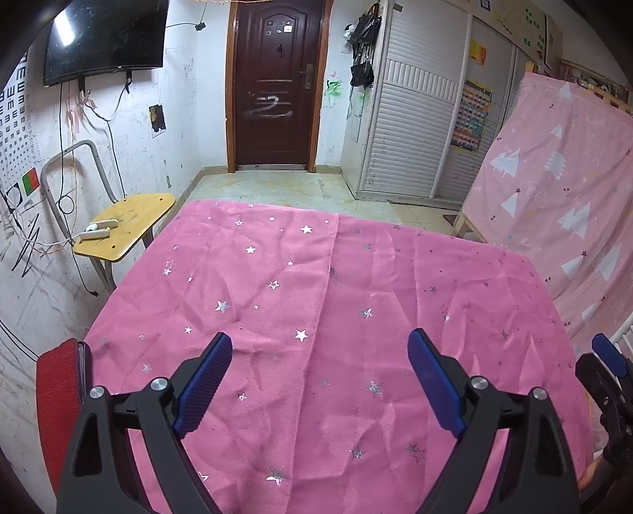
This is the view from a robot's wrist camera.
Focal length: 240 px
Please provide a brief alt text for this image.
Robot grippers facing a pink star-patterned cloth in a room

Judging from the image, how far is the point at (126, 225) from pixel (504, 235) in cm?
roughly 186.2 centimetres

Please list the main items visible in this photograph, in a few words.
Pink star-patterned cloth, door, wall-mounted screen, chair, cabinet, gripper jaws

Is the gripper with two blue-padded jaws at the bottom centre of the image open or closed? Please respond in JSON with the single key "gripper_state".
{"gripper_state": "open"}

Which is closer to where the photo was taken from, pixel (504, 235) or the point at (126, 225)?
the point at (126, 225)

